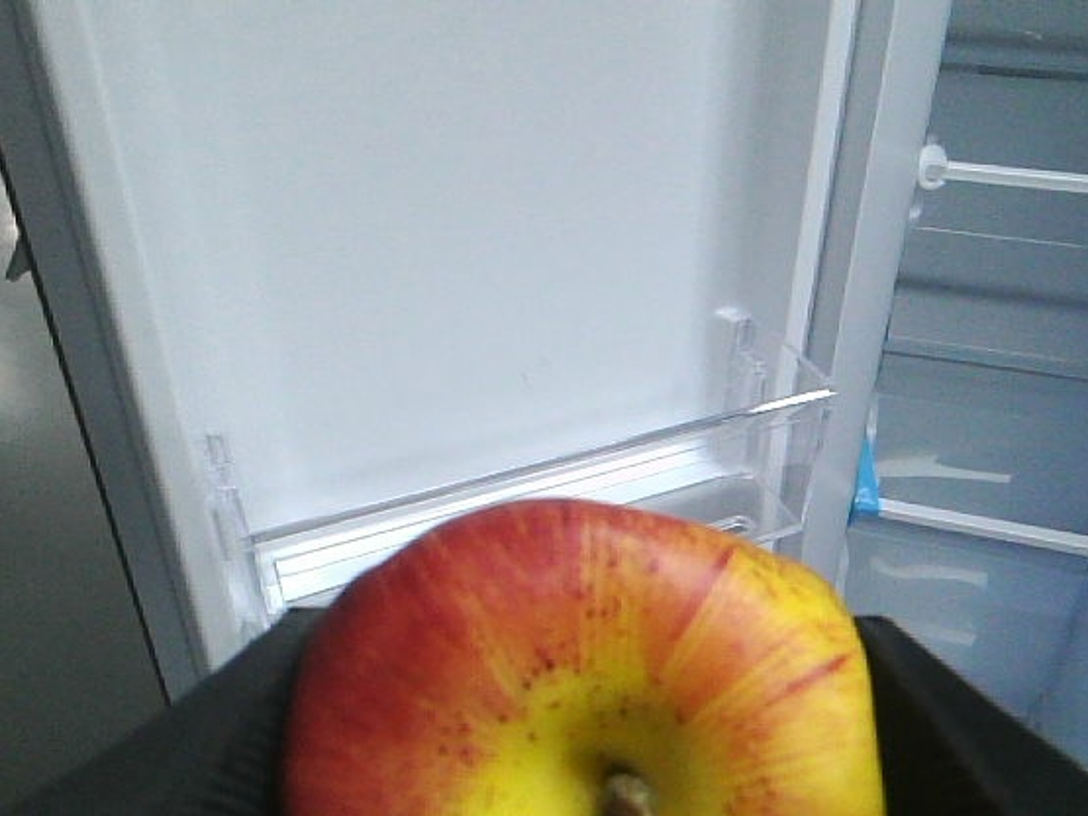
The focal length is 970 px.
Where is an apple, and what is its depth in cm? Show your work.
Pixel: (581, 720)
Edges: (289, 720), (873, 720)
Apparent size = 873 - 289 = 584 px
Actual size ≈ 5.6 cm
Distance = focal length · actual size / apparent size = 970 · 5.6 / 584 = 9.3 cm
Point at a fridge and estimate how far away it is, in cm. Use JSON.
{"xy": [841, 283], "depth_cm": 53.3}
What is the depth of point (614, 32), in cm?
42.1
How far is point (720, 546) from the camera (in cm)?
10.1
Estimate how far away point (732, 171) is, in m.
0.480
